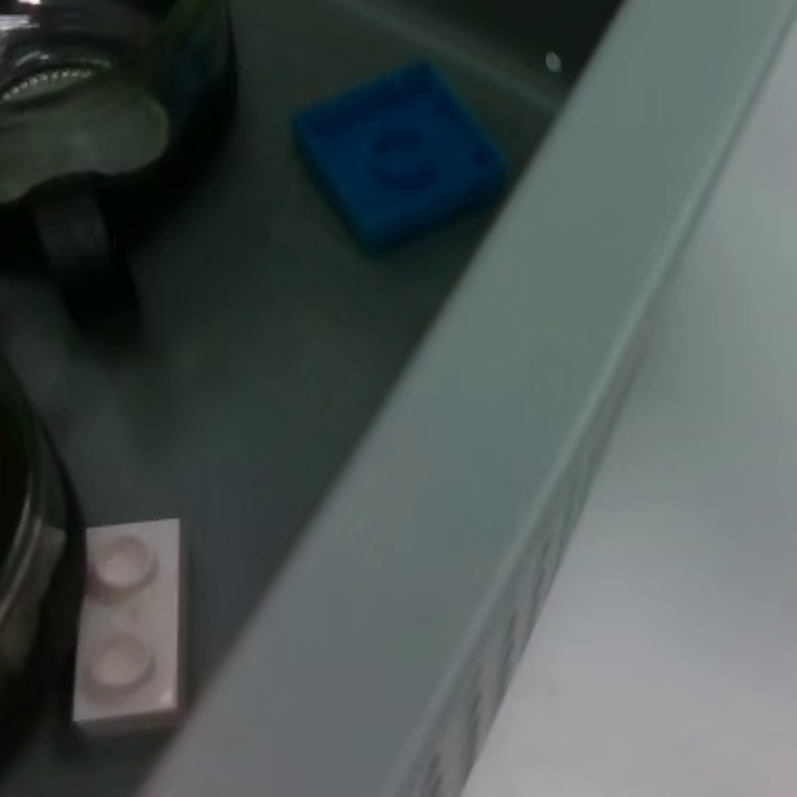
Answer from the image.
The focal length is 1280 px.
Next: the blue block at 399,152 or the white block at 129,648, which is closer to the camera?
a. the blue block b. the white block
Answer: b
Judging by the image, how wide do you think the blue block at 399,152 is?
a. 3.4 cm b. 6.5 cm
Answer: a
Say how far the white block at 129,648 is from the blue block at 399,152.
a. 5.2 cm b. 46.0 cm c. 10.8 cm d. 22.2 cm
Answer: c
